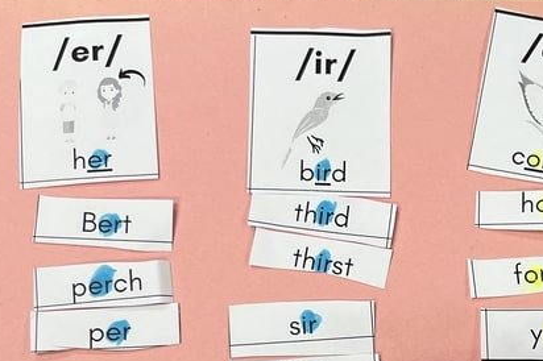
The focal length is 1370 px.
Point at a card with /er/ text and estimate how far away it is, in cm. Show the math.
Pixel: (87, 102)
Endpoints: (82, 183), (94, 19)
Size in pixels = sqrt((94 - 82)**2 + (183 - 19)**2) = 164 px
Real size ~ 4.4 cm
Distance = focal length * real size / size in pixels = 1370 * 4.4 / 164 = 36.8 cm
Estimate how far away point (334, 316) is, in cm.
36.1
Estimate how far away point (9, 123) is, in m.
0.37
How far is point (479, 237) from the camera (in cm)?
36.6
